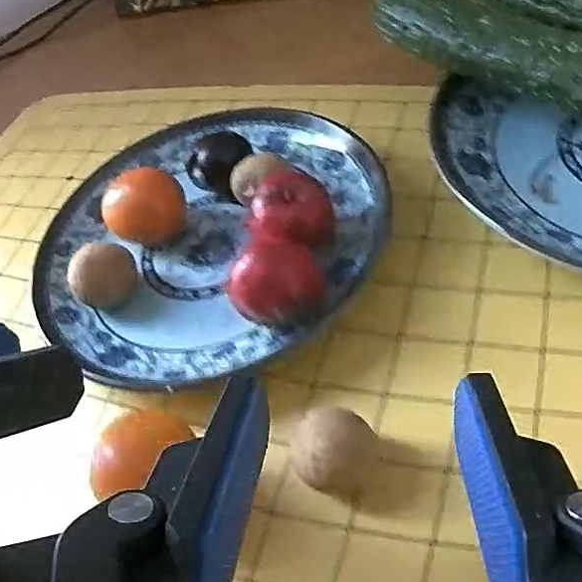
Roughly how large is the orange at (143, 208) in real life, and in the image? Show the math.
Real span ≈ 3.1 cm
Opposite edges: (143, 167), (143, 245)
Span in the image = 245 − 167 = 78 px
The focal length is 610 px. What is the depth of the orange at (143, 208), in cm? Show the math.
Distance = focal length × real span ÷ span in the image = 610 × 3.1 ÷ 78 = 24.2 cm
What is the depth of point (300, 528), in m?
0.16
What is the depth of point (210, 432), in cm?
9.7
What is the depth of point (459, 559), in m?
0.15
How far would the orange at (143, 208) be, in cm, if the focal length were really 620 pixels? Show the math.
Distance = focal length × real span ÷ span in the image = 620 × 3.1 ÷ 78 = 24.6 cm
